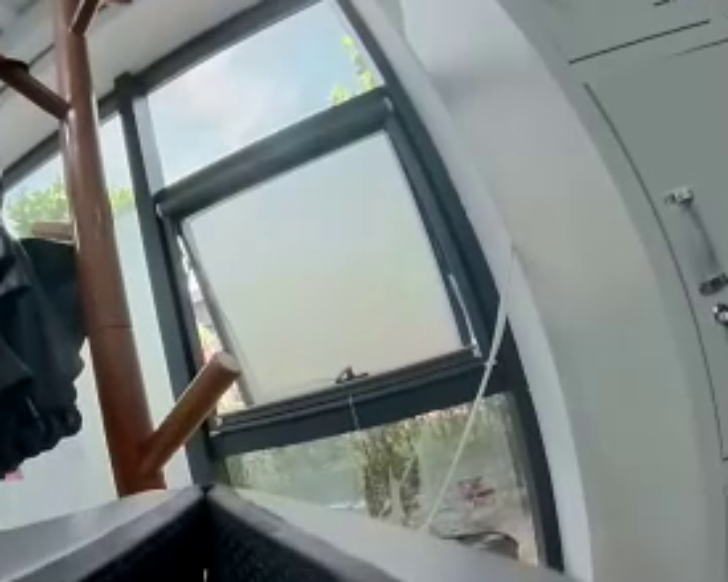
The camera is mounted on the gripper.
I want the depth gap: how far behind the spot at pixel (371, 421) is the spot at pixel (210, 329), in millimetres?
204 millimetres

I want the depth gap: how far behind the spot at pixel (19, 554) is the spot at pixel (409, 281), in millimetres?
1254 millimetres

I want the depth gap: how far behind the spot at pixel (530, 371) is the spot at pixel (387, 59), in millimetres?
221 millimetres

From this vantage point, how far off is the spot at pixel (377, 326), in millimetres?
1307 millimetres

